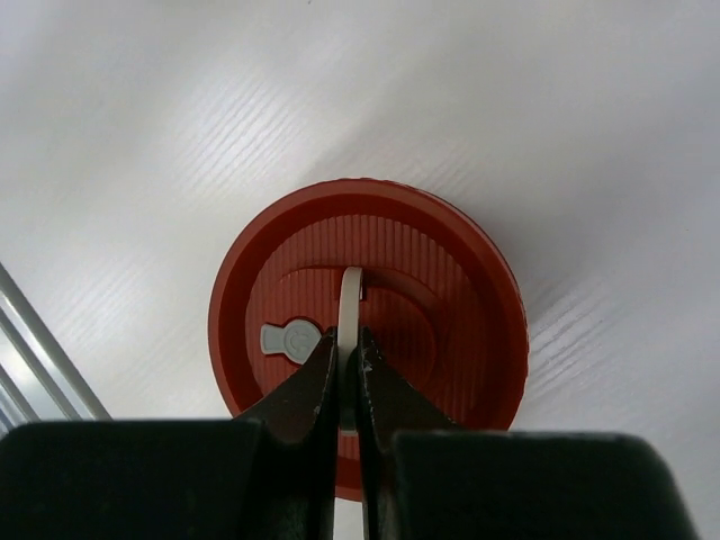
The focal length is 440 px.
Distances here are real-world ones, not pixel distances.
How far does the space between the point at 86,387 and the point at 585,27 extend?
0.325 m

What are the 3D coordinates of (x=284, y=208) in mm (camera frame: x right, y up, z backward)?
(-26, 22, -151)

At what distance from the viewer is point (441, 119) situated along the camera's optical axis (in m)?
0.192

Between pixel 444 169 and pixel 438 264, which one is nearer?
pixel 438 264

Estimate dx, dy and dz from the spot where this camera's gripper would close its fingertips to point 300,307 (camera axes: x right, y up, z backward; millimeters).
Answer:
(-17, 8, -6)

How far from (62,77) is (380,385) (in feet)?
0.876

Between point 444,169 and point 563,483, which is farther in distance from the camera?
point 444,169

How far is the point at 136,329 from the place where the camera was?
0.834 feet

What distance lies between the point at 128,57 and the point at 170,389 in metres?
0.184

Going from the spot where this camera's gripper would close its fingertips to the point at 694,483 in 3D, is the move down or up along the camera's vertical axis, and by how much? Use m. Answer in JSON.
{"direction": "down", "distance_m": 0.067}

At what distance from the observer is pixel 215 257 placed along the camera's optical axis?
0.233m

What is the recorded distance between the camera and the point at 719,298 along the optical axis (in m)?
0.170

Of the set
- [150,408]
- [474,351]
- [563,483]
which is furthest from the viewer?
[150,408]

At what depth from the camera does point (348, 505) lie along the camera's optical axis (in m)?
0.230

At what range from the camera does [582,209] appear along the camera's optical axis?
0.592ft

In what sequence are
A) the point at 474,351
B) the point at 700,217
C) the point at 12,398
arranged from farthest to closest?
the point at 12,398, the point at 700,217, the point at 474,351

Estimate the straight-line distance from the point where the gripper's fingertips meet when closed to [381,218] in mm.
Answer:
40

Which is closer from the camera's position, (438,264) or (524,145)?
(438,264)

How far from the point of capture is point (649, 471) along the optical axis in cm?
3.2

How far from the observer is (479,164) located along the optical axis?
19.0 centimetres

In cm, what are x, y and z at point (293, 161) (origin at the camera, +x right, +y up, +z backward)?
(-3.2, 5.5, -21.4)

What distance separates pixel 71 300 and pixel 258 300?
0.562 ft

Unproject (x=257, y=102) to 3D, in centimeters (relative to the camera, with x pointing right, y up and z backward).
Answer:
(-5.0, 8.4, -21.5)

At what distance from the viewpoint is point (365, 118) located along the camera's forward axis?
202 mm

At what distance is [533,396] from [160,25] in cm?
25.9

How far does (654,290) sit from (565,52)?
10.3cm

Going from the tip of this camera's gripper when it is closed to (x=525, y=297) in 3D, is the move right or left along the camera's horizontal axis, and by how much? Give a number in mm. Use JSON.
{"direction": "right", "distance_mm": 76}
